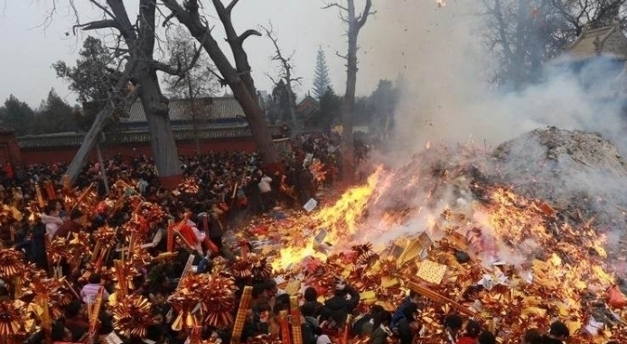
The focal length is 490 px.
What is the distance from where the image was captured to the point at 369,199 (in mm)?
12250

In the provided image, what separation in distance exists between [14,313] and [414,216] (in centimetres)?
726

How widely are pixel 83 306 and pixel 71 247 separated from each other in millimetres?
2711

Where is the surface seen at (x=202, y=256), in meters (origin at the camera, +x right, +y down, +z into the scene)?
(-2.03, 1.58, 9.23)

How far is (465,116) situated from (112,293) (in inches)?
531

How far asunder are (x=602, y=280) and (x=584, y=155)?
164 inches

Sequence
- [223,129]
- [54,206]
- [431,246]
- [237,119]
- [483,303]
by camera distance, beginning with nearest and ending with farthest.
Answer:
[483,303]
[431,246]
[54,206]
[223,129]
[237,119]

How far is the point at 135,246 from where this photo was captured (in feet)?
27.9

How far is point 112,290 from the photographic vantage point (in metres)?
7.51

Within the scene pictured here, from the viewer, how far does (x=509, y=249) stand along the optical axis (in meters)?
8.62

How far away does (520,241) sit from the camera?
28.8 feet

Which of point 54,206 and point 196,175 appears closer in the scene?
point 54,206

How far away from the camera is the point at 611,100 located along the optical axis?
22287 millimetres

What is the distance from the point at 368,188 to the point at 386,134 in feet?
25.5

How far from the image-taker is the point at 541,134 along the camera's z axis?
11931 millimetres

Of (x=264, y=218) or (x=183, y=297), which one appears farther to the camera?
(x=264, y=218)

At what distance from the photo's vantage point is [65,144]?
35.6 m

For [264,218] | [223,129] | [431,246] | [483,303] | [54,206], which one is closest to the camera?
[483,303]

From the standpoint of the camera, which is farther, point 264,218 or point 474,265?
point 264,218

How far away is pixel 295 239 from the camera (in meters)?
11.9

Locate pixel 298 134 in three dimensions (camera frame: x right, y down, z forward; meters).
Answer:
(-1.23, -3.31, 43.49)

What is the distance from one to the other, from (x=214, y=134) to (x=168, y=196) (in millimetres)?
23132

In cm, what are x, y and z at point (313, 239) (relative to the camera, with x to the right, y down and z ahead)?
(1, 158, 1142)
